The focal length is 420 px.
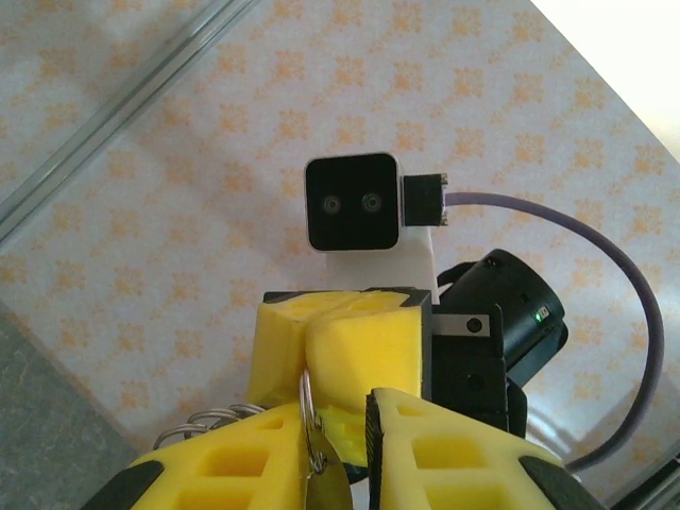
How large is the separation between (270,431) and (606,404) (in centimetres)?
79.4

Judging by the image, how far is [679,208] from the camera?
2.159 ft

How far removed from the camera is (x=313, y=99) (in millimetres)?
666

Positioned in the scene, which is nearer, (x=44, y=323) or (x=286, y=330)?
(x=286, y=330)

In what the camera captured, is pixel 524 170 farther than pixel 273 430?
Yes

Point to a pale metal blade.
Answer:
[324,479]

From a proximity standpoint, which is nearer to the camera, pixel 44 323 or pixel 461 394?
pixel 461 394

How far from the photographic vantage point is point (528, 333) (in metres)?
0.225

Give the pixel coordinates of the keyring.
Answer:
[305, 396]

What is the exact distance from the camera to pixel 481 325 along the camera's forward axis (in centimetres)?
17.0

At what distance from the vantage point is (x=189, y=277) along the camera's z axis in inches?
26.72

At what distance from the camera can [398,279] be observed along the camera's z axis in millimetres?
195

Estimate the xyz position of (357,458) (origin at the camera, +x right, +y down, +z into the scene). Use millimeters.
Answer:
(7, 59, 121)

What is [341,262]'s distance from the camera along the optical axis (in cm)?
19.9

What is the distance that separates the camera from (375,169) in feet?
0.585

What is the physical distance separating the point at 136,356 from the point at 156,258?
0.543 ft

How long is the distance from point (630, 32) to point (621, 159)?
0.229 m

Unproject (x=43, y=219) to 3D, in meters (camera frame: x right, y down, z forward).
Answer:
(-0.474, -0.060, 0.673)

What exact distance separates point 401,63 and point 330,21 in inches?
5.09
